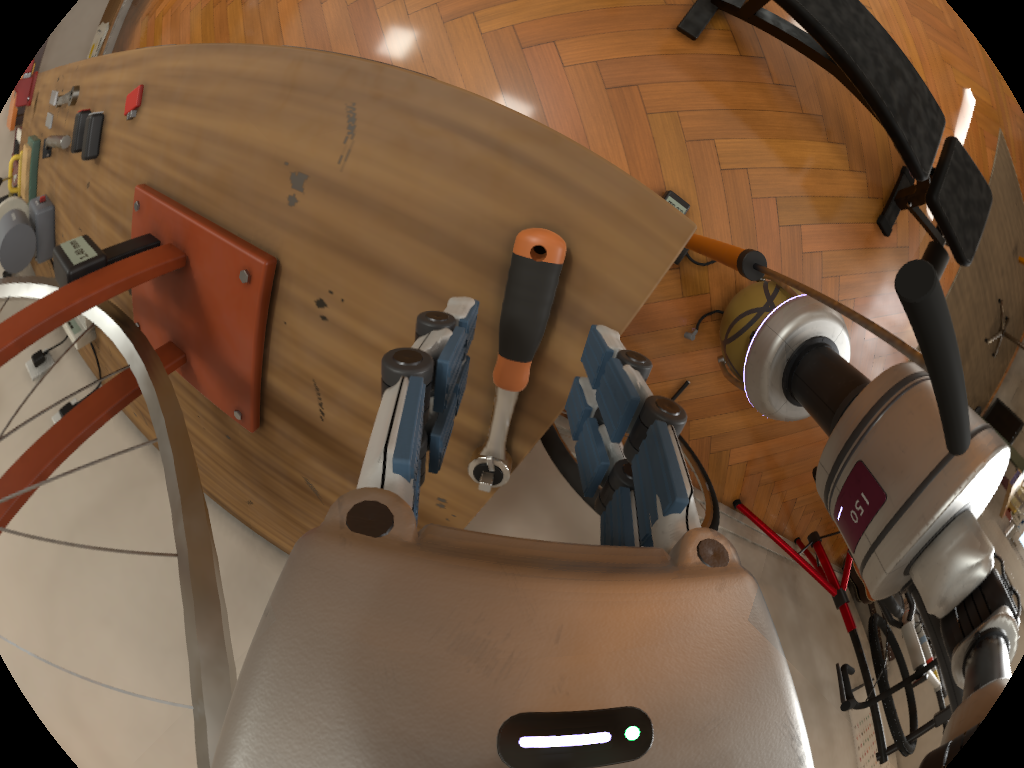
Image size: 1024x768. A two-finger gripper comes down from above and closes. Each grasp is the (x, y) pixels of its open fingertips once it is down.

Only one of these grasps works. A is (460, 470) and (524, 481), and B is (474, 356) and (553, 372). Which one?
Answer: B

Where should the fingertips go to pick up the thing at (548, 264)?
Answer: [[479, 366], [543, 381]]

